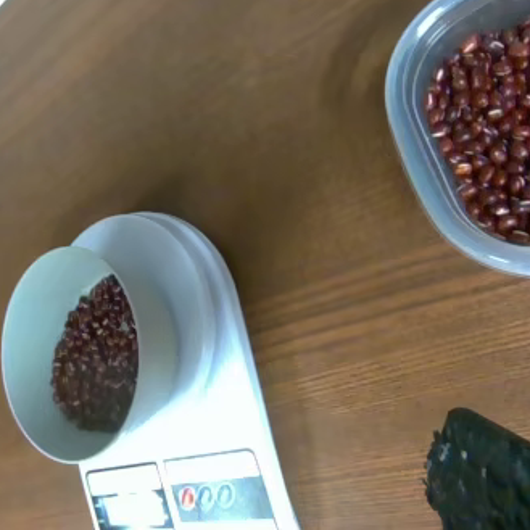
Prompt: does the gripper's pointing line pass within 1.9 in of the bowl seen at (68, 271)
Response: no

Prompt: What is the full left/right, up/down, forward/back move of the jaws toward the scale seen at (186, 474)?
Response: left: 0.1 in; down: 7.4 in; forward: 6.1 in

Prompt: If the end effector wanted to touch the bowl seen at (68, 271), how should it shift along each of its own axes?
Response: left: 3.1 in; down: 3.3 in; forward: 8.6 in

